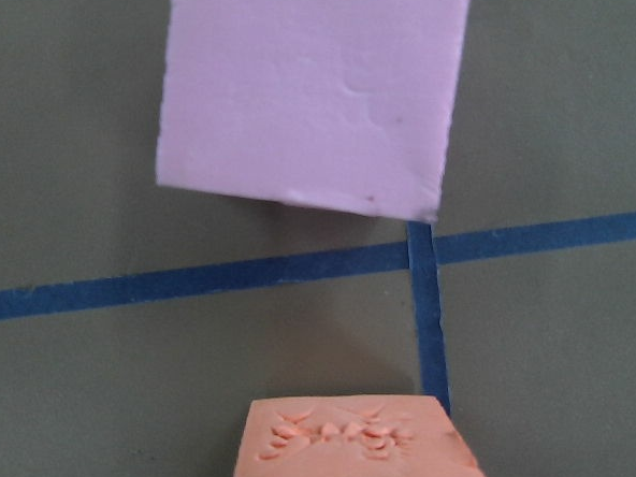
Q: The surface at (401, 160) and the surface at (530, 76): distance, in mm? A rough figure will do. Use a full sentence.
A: The segment joining the surface at (401, 160) and the surface at (530, 76) has a length of 88 mm.
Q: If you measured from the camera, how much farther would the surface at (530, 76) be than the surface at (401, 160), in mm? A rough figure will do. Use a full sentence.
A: In this image, the surface at (530, 76) is behind the surface at (401, 160) by roughly 59 mm.
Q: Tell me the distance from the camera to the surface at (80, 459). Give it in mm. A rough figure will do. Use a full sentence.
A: From where the picture was taken, the surface at (80, 459) is about 170 mm away.
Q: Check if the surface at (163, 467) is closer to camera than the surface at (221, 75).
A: No
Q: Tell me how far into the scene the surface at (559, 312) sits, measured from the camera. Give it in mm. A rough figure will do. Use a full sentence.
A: The depth of the surface at (559, 312) is 177 mm.
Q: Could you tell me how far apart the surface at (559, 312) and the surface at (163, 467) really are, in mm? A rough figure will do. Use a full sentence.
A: Measured in 3D, the distance from the surface at (559, 312) to the surface at (163, 467) is 150 mm.
